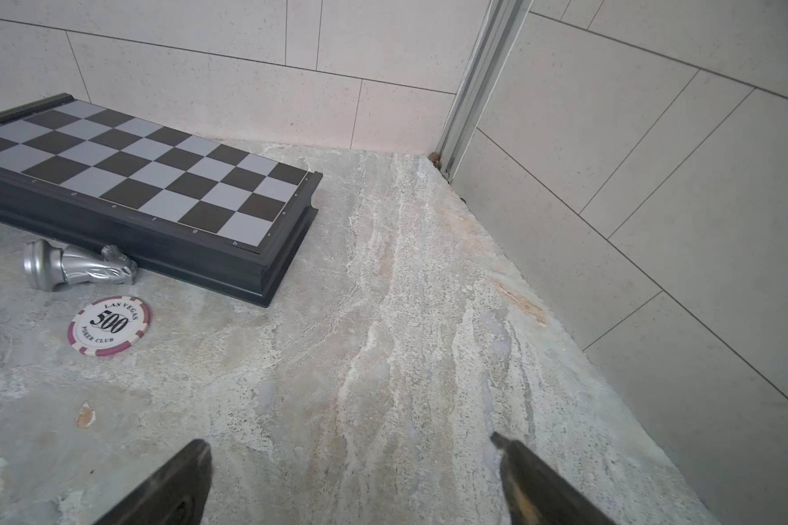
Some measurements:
Input: Should a rope on the white poker chip at (x=111, y=323) be pulled rightwards to centre it in the frame?
Output: yes
Input: Gripper's trailing side when heading for the white poker chip at (x=111, y=323), camera view: left or right?
Output: right
